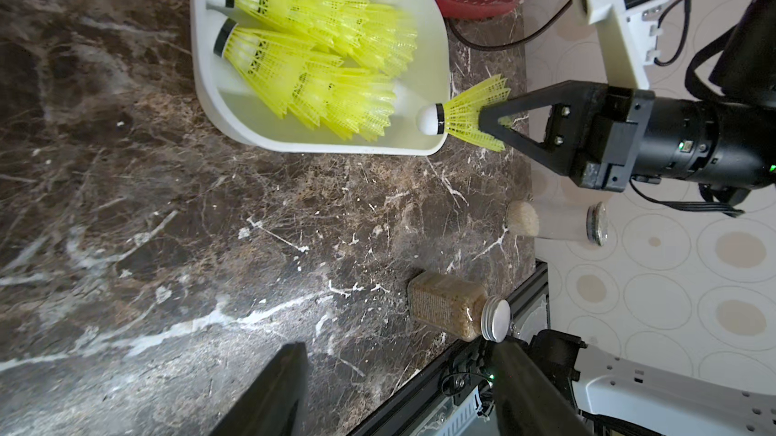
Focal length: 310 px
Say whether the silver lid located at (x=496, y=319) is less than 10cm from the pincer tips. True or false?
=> false
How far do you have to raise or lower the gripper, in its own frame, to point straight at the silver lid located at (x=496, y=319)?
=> 17.6cm down
